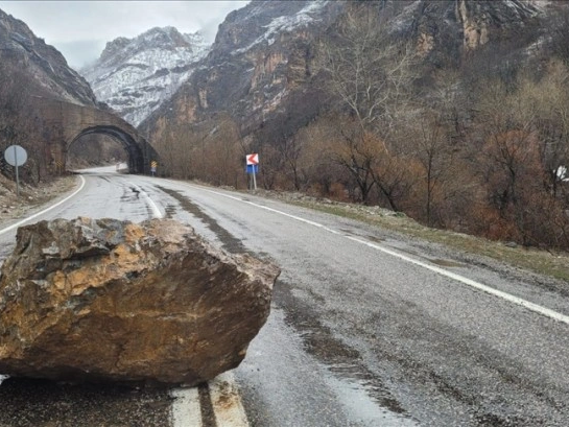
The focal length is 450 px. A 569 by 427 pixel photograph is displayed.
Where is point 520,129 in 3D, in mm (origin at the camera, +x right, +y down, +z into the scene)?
(13265, -4713, 26000)

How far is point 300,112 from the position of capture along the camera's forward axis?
68.0 meters

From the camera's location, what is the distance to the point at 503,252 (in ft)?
26.0

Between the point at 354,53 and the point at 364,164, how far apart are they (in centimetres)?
1003

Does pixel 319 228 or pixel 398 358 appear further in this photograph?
pixel 319 228

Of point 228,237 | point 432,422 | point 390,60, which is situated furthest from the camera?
point 390,60

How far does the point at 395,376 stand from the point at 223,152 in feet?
129

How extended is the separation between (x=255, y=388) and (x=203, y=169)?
43.6 m

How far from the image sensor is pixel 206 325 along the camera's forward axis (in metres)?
2.72

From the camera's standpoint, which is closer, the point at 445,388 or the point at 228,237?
the point at 445,388

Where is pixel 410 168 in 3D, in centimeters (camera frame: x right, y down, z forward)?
(638, -228, 2308)

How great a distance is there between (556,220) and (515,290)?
17.4 m

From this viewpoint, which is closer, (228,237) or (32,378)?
(32,378)

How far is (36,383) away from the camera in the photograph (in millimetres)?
2683

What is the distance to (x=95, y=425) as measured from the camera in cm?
227

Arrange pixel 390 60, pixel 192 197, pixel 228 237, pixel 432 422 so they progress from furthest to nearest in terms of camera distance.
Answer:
pixel 390 60
pixel 192 197
pixel 228 237
pixel 432 422

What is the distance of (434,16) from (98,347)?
3383 inches

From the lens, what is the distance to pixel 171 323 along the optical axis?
8.66 feet

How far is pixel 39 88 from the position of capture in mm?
61853

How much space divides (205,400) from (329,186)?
28.4 meters

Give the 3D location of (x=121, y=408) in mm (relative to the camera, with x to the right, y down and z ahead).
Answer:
(-910, 1090, 2446)

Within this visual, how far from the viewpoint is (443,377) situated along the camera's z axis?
9.36 feet

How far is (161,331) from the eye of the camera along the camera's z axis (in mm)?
2628
